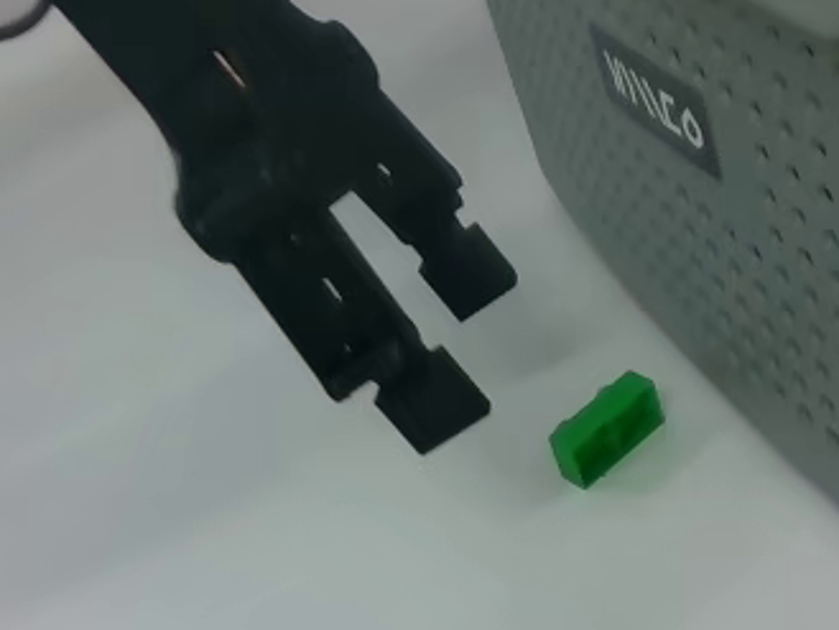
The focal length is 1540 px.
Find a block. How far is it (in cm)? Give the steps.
Pixel: (605, 432)
Endpoints: (560, 469), (654, 387)
Size in pixels = sqrt((654 - 560)^2 + (469 - 387)^2) = 125 px
Physical size ≈ 3.4 cm
Distance from the camera = focal length * physical size / size in pixels = 1540 * 3.4 / 125 = 41.9 cm
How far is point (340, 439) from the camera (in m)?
0.462
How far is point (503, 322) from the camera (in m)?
0.475
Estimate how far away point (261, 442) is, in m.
0.474
